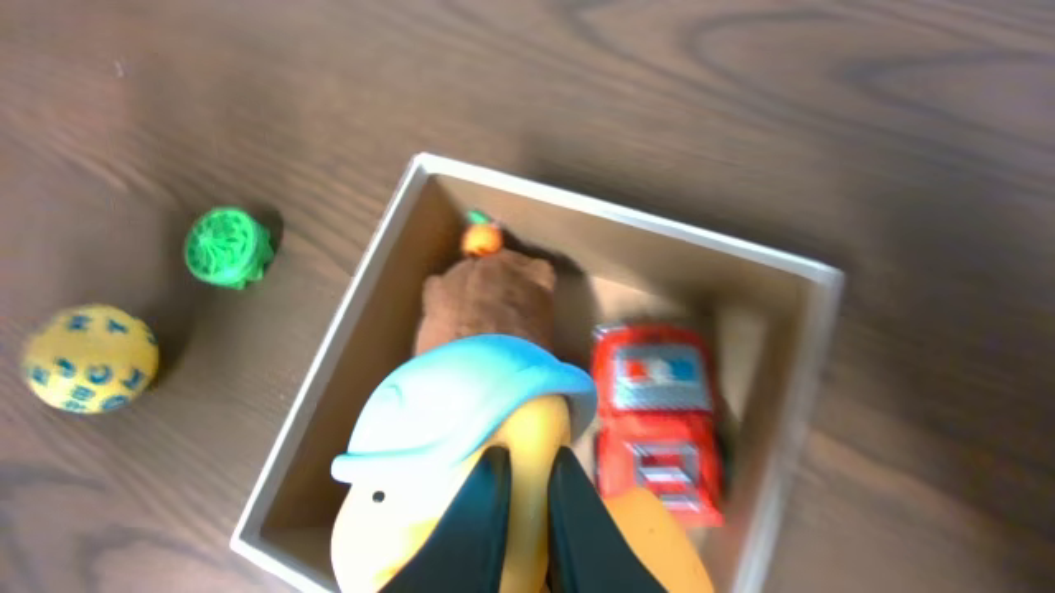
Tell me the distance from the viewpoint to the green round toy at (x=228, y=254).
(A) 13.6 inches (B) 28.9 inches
A
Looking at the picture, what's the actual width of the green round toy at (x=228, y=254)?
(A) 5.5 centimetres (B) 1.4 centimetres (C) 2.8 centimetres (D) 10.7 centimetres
A
